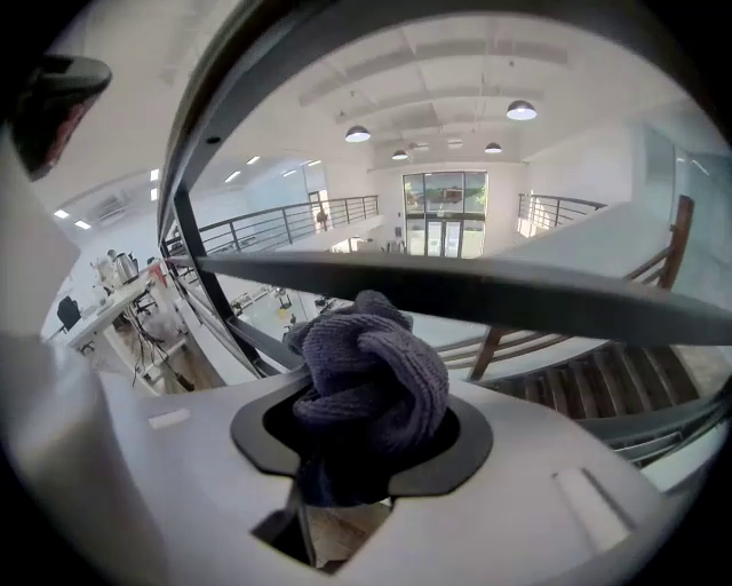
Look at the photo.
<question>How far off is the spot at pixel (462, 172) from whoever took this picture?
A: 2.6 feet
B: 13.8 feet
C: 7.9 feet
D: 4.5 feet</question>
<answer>B: 13.8 feet</answer>
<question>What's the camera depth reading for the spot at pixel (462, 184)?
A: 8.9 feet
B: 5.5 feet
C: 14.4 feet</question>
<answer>C: 14.4 feet</answer>
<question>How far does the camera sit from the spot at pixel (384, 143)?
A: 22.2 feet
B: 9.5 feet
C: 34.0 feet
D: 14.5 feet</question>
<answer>D: 14.5 feet</answer>
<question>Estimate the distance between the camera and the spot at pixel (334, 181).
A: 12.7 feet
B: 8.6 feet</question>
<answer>A: 12.7 feet</answer>
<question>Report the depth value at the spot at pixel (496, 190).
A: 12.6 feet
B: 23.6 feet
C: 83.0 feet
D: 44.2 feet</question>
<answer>A: 12.6 feet</answer>
